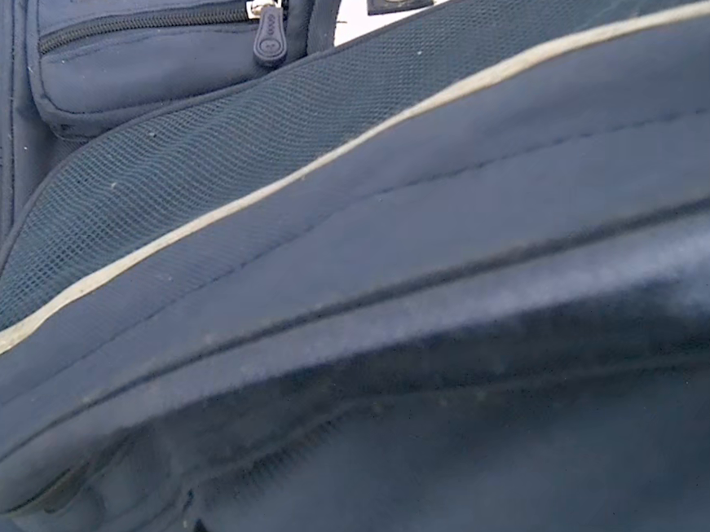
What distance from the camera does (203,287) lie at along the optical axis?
3.74 inches

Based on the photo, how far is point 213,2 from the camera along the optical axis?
208 mm

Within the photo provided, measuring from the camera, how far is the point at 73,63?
19.3 centimetres

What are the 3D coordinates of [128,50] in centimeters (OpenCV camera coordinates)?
(-8.9, -8.0, 20.0)

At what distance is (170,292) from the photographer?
0.097 m

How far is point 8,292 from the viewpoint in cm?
11.0

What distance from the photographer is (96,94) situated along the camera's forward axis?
19.4 cm

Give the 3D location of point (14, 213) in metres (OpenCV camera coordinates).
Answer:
(-0.127, -0.018, 0.181)

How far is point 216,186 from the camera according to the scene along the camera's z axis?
0.117 meters

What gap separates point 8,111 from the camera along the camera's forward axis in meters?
0.190

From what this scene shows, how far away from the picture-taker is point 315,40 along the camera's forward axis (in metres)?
0.205
